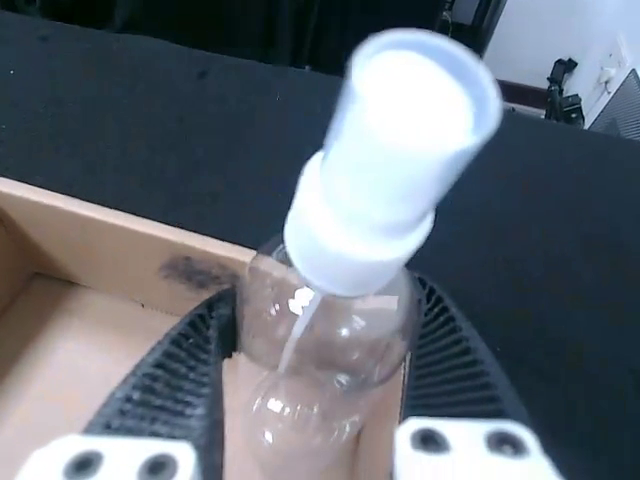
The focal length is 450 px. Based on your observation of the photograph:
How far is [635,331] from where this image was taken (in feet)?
0.656

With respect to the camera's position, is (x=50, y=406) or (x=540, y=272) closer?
(x=50, y=406)

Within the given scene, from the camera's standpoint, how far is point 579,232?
0.233 meters

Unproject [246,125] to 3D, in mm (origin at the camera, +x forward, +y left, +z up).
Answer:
(264, 39, 63)

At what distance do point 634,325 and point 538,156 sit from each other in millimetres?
106

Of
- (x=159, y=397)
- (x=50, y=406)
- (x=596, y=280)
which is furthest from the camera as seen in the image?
(x=596, y=280)

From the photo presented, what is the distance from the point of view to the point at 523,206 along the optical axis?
0.240 metres

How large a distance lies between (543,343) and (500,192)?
0.282 feet

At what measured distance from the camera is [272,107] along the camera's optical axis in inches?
10.84

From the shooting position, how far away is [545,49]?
4.185ft

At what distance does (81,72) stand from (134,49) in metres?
0.039

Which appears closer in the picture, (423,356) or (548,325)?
(423,356)

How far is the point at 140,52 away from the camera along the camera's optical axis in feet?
0.981

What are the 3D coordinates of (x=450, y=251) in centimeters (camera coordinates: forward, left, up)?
(22.0, -6.6, -0.8)

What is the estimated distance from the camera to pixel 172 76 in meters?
0.284

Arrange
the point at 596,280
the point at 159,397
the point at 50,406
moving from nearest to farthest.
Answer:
the point at 159,397
the point at 50,406
the point at 596,280

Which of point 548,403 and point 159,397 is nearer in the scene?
point 159,397

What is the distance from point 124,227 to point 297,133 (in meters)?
0.130

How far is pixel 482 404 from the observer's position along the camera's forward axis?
87 millimetres

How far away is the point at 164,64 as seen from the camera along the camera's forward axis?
0.291m

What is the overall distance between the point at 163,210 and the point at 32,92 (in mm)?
122

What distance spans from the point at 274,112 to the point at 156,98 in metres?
0.070

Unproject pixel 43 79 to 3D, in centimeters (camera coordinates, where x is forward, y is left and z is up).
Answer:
(27.2, 16.2, 9.3)
